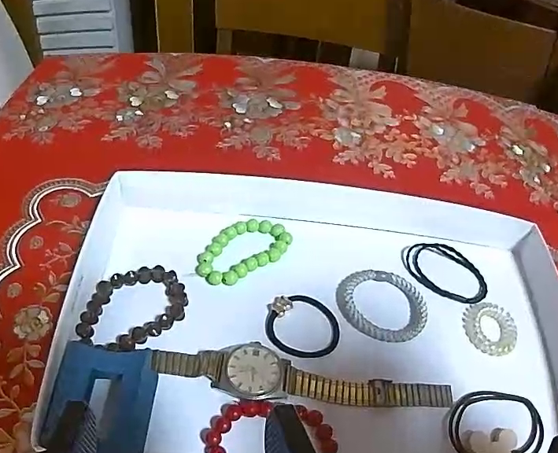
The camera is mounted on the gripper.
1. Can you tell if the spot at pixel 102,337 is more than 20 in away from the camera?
Nope
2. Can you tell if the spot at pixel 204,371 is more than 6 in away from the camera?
Yep
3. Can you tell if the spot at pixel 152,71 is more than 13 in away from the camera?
Yep
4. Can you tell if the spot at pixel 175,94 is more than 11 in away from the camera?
Yep
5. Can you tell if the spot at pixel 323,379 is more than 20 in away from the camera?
Nope
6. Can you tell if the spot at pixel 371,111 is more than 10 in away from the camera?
Yep
